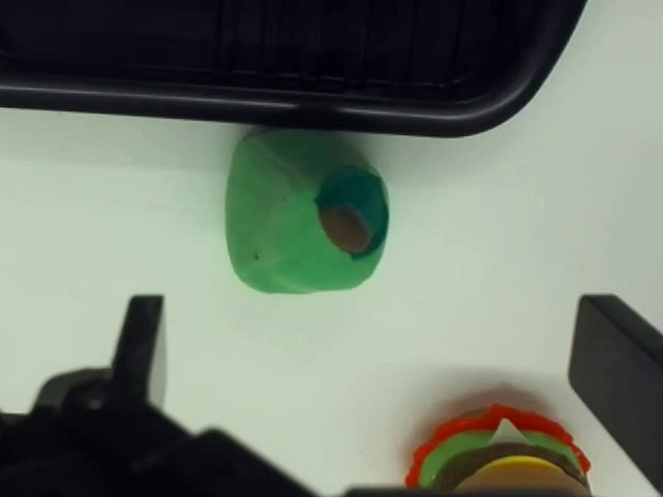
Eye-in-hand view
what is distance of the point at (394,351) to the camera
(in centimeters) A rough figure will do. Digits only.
34
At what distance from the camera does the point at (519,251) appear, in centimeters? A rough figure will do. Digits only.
33
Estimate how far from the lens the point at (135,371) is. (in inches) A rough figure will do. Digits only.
5
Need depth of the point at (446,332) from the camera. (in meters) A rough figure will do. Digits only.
0.34
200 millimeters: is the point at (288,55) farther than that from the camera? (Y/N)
Y
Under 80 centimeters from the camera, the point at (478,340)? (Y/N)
Y
